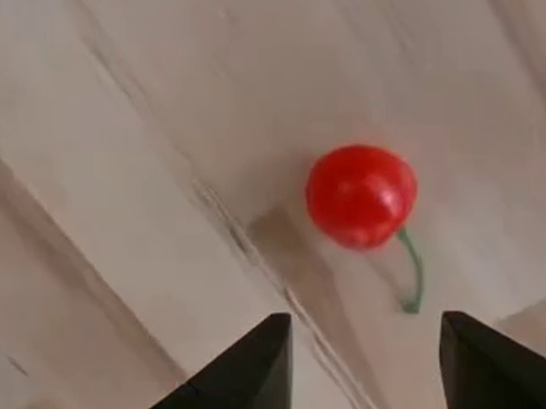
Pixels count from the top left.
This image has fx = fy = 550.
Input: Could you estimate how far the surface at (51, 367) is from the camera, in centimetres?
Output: 17.4 cm
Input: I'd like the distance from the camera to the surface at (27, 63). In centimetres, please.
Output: 14.4 cm
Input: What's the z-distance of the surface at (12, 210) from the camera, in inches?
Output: 6.2 in
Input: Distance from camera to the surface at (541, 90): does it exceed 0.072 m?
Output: yes
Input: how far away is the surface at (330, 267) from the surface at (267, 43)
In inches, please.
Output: 2.4 in
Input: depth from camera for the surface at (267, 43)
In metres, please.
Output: 0.135 m
